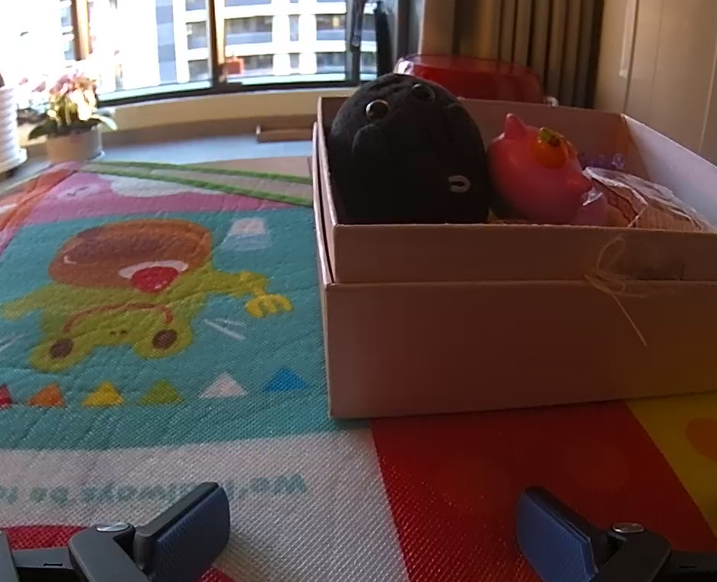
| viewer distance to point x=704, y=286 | 17.0 cm |
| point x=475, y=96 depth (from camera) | 84.9 cm |
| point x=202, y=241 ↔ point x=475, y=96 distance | 66.2 cm |
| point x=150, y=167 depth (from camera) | 42.9 cm |
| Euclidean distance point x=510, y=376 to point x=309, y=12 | 274.2 cm |
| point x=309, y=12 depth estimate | 254.8 cm |
